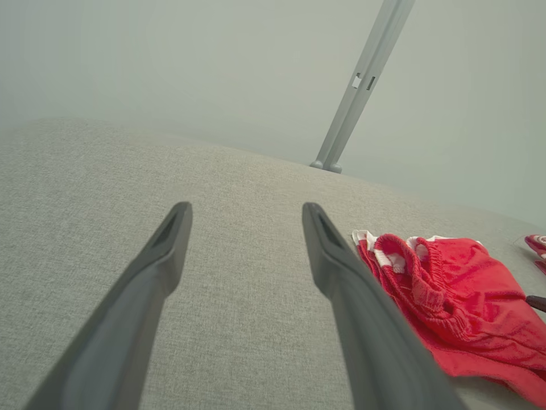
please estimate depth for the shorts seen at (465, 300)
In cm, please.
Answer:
Close to 27 cm.
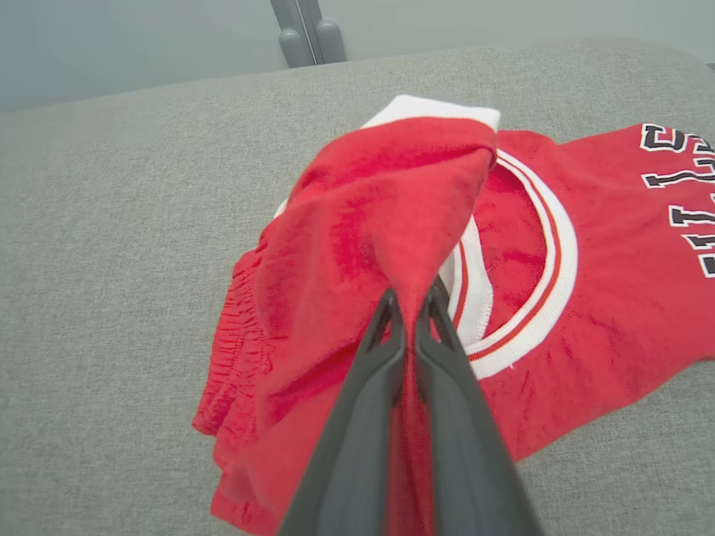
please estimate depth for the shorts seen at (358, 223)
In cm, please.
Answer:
Close to 10 cm.
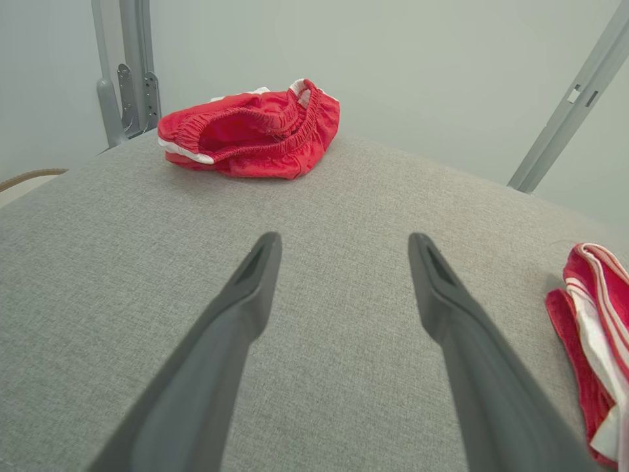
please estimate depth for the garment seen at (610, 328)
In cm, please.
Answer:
Close to 20 cm.
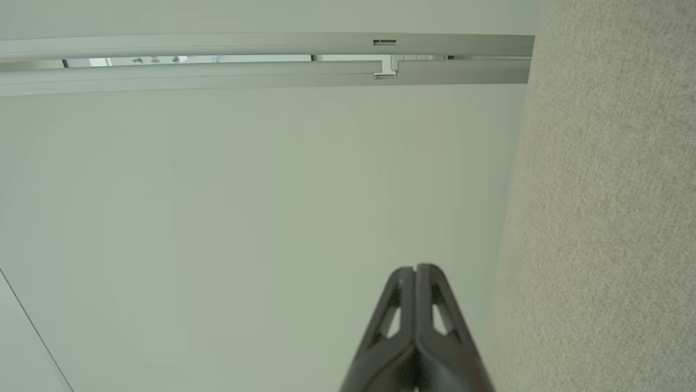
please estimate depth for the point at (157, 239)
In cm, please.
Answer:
Close to 79 cm.
